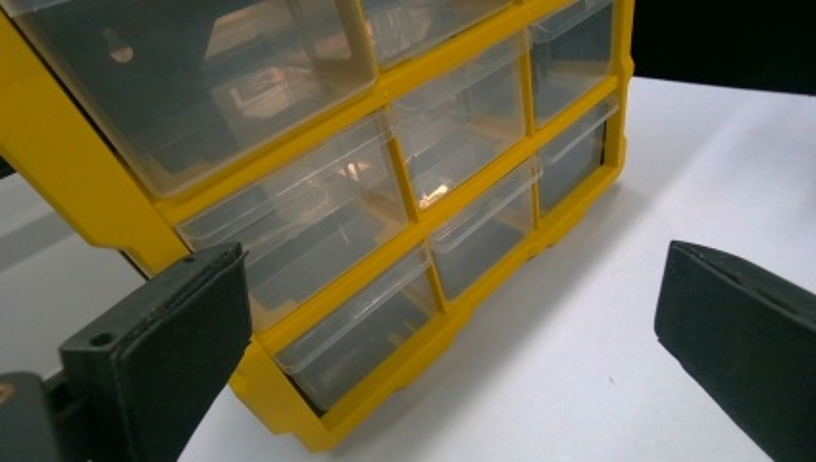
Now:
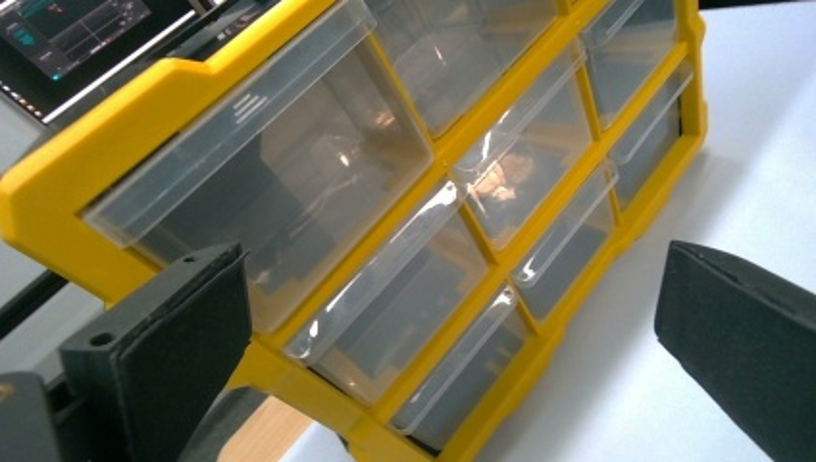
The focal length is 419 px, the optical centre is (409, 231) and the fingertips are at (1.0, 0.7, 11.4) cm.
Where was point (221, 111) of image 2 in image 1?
out of view
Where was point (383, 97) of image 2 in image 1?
[340, 14]
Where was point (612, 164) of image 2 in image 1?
[539, 162]
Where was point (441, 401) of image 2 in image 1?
[335, 347]
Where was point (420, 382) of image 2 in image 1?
[316, 321]
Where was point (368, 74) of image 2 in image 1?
out of view
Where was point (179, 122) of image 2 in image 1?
out of view
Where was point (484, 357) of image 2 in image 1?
[388, 326]
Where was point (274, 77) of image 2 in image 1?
out of view
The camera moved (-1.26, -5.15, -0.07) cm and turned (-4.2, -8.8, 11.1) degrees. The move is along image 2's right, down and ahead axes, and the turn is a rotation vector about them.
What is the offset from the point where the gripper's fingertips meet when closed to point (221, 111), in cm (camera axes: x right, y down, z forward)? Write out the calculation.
Match in image 1: out of view, so can't triangulate
Depth by eye ≈ 13.5 cm
Right of the camera = (x − centre x) × depth ÷ focal length = (221 − 409) × 13.5 ÷ 419 = -6.1 cm
Down from the camera = (y − centre y) × depth ÷ focal length = (111 − 231) × 13.5 ÷ 419 = -3.9 cm
From the fingertips = (right, down, depth) − fingertips = (-6.1, -3.9, 13.5) − (1.0, 0.7, 11.4) = (-7.1, -4.6, 2.1) cm
Would closing now pinch that exact spot? no
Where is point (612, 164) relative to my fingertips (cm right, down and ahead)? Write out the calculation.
Match in image 1: (539, 162)
Lens distortion: small
Corrected for the turn = (539, 162) rotated by (4.2, 8.8, -11.1) degrees = (596, 93)
Shift in y = 93 − 164 = -71 px
Pixels from centre = 93 − 231 = -138 px
Depth = (focal length × move down − pixels from centre × move ahead) ÷ shift = (419 × (-5.15) − (-138) × (-0.07)) ÷ (-71) = (-2157.85 − 9.66) ÷ (-71) = -2167.51 ÷ (-71) = 30.5 cm
Right of the camera ≈ 15.0 cm
Down from the camera ≈ -4.9 cm
From the fingertips = (right, down, depth) − fingertips = (15.0, -4.9, 30.5) − (1.0, 0.7, 11.4) = (14.0, -5.6, 19.1) cm
Would closing now pinch that exact spot? no
